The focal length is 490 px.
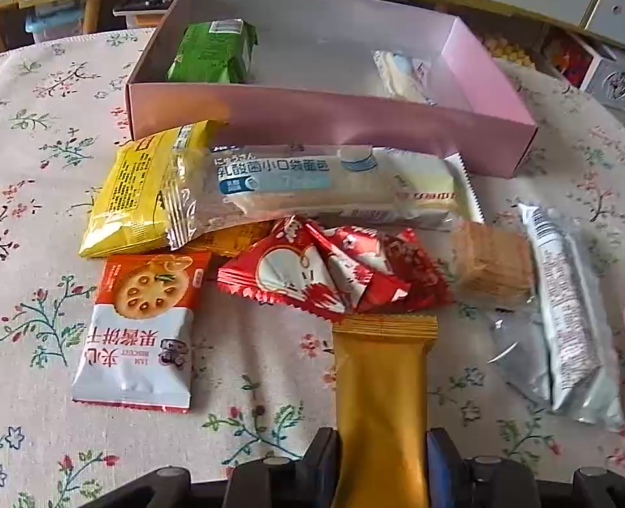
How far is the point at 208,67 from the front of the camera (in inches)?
10.67

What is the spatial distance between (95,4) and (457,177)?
3.394 ft

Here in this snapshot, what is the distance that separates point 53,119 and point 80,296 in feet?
0.55

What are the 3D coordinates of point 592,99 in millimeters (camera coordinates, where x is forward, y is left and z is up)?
(454, -298, 183)

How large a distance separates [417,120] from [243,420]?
0.20 meters

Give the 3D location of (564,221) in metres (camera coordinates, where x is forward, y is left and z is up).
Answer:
(0.257, -0.146, 0.023)

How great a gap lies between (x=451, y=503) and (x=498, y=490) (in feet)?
0.05

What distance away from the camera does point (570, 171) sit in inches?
13.27

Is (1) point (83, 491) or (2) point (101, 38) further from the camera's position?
(2) point (101, 38)

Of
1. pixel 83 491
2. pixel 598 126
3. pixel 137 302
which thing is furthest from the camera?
pixel 598 126

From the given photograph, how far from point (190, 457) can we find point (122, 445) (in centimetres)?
2.7

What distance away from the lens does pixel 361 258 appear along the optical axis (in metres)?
0.20

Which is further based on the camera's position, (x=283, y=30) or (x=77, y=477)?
(x=283, y=30)

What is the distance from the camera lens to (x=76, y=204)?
0.801 feet

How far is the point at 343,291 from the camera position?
205 millimetres

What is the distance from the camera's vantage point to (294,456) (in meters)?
0.17

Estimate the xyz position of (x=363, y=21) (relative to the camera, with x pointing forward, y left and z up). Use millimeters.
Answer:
(412, -40, 218)

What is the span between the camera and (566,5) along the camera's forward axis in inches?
40.84

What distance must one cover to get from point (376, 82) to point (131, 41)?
0.22 m

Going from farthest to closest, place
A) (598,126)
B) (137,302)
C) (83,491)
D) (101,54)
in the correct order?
1. (598,126)
2. (101,54)
3. (137,302)
4. (83,491)

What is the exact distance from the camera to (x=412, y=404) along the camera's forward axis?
151mm

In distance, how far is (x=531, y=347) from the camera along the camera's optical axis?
0.679 ft

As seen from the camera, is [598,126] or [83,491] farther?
[598,126]
